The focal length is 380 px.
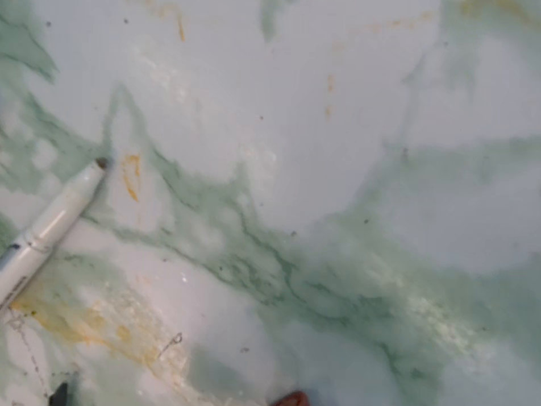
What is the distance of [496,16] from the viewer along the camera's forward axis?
0.094 m

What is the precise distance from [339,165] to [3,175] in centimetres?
9.9

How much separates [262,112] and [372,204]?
3.5cm

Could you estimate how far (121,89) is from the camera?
10.3 cm

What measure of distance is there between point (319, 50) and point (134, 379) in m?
0.102

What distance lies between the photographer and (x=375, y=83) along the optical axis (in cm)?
9.7

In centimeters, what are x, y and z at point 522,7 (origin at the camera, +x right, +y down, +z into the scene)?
(5.4, -4.0, 9.3)

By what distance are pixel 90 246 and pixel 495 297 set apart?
0.109 m

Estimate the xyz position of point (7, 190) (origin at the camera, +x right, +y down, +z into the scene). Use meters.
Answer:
(-0.081, -0.004, 0.110)

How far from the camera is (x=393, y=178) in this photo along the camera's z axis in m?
0.099

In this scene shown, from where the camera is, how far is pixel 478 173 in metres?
0.097

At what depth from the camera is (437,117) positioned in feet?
0.317

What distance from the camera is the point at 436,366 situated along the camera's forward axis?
0.332ft

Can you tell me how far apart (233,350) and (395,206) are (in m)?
0.057

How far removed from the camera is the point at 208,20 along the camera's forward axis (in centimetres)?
10.0

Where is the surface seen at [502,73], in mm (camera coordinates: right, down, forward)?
(52, -27, 95)

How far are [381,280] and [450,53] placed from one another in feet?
0.172

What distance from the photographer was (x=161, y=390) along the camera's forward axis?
110 mm
